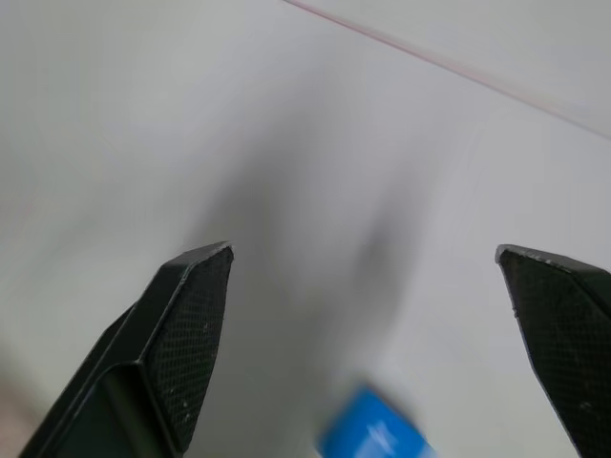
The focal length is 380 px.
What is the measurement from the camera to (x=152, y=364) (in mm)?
59

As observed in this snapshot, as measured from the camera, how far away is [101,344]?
60 millimetres

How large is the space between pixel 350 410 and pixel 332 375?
0.051ft

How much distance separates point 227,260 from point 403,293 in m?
0.103

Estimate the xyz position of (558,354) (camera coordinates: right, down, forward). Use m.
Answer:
(0.052, 0.025, 0.075)

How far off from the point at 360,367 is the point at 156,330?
11.8cm

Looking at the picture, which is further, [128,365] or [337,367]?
[337,367]

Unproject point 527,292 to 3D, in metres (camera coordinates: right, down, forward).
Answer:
(0.053, 0.015, 0.087)

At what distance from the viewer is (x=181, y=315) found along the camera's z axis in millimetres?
68

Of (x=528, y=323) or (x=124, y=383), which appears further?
(x=528, y=323)

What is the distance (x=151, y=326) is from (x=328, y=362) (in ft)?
0.365

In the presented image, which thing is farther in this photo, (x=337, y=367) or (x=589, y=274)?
(x=337, y=367)

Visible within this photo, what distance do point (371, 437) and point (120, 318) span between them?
11.4 centimetres

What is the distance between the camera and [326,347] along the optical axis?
0.530 feet

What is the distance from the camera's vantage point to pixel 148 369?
2.26 inches

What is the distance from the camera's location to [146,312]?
65mm

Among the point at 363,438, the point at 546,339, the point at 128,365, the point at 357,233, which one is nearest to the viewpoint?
the point at 128,365

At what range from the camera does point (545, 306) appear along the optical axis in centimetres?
8.0

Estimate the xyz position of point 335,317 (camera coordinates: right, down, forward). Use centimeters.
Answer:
(1.5, 3.9, 16.8)

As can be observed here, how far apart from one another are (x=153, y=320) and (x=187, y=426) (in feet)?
0.074

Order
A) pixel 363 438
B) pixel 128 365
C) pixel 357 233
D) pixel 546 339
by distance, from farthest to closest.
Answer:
pixel 357 233, pixel 363 438, pixel 546 339, pixel 128 365

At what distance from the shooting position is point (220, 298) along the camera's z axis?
9.0 centimetres

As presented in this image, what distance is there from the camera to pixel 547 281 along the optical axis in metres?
0.079
